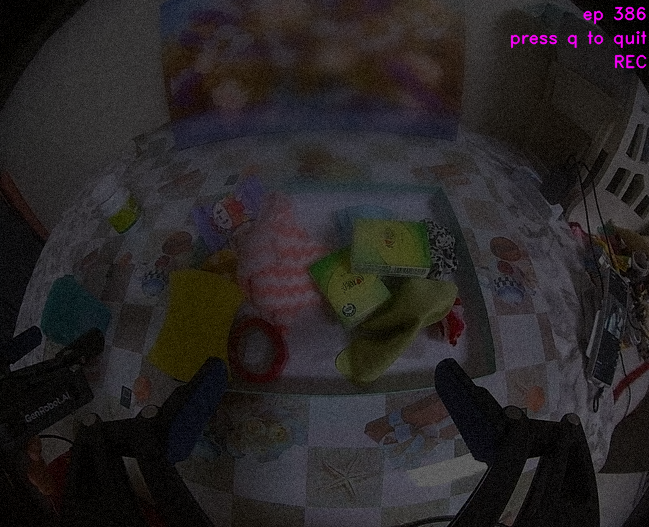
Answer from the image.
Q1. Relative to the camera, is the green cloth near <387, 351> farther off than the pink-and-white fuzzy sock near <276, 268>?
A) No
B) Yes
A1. A

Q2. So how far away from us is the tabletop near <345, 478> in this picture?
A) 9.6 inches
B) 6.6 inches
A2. B

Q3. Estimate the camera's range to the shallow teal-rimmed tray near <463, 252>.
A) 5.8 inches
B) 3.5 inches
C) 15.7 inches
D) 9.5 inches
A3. D

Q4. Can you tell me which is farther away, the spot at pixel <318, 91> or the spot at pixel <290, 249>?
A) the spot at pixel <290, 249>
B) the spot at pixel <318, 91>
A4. B

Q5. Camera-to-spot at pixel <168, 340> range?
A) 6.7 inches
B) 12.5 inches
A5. A

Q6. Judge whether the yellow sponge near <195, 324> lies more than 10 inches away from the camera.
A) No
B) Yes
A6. A

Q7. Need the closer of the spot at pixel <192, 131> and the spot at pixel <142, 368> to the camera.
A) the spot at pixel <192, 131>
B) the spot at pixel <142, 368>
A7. B

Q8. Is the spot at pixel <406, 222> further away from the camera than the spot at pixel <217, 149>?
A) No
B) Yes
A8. A

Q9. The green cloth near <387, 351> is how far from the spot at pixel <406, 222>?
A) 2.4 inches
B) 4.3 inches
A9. B

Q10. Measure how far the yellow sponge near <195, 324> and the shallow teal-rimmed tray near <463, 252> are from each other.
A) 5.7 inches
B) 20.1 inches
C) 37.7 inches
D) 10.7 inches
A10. D

